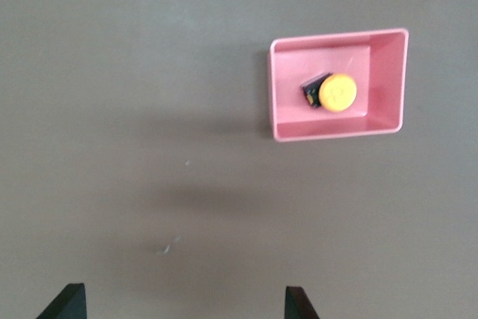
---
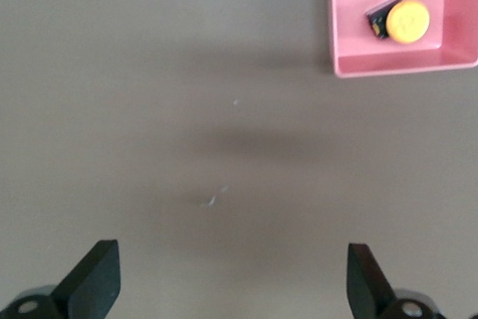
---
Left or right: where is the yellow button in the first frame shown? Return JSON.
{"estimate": "right"}
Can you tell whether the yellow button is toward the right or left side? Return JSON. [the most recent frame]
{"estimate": "right"}
